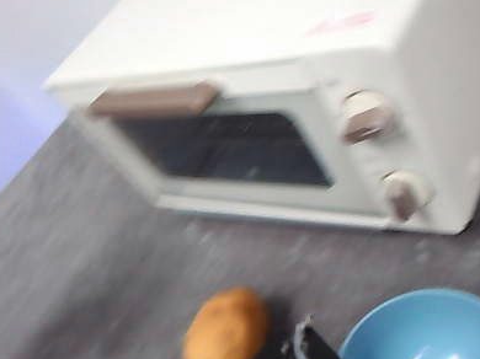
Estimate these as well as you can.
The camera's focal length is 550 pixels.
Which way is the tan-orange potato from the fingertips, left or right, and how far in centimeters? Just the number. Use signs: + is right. -5.3
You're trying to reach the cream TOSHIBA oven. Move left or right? right
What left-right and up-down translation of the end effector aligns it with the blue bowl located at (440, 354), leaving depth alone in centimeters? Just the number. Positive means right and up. +10.3, -15.0
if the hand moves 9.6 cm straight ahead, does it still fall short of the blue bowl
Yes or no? Yes
